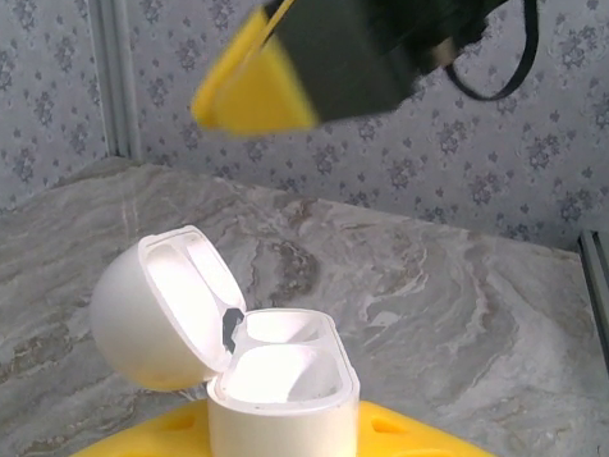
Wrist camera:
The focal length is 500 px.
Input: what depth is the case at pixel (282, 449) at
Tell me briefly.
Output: The camera is separated from the case at pixel (282, 449) by 6.1 cm.
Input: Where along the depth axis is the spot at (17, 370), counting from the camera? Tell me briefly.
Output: The spot at (17, 370) is at a depth of 40.6 cm.
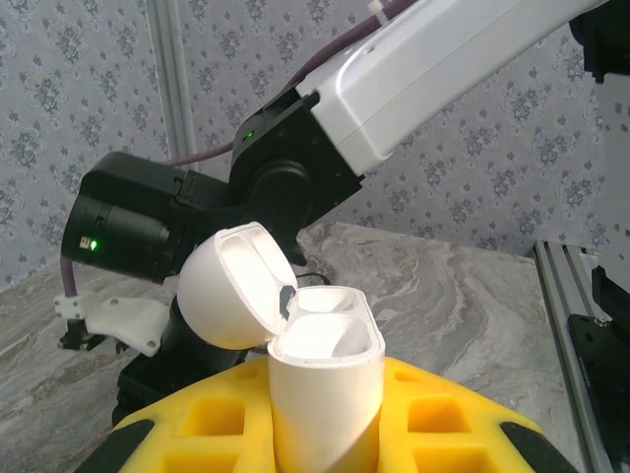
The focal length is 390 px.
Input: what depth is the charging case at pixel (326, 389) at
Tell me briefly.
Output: The camera is separated from the charging case at pixel (326, 389) by 6.1 cm.
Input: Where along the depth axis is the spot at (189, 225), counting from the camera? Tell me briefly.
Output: The spot at (189, 225) is at a depth of 22.7 cm.
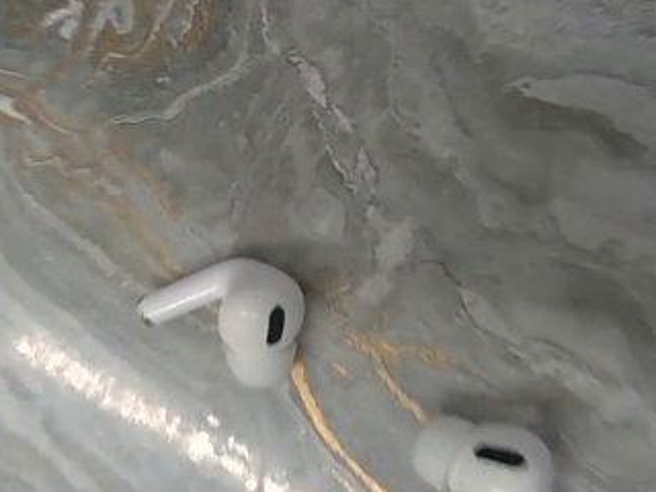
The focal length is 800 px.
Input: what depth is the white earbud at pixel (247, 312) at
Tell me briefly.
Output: The camera is separated from the white earbud at pixel (247, 312) by 13.9 cm.
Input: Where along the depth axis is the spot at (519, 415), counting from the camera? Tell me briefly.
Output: The spot at (519, 415) is at a depth of 14.1 cm.
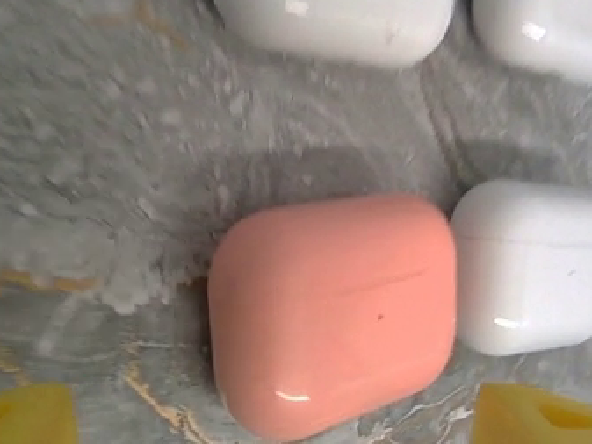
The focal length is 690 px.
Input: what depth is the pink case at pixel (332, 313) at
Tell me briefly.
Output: The camera is separated from the pink case at pixel (332, 313) by 12.9 cm.
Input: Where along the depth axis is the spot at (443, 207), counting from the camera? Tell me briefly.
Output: The spot at (443, 207) is at a depth of 18.1 cm.
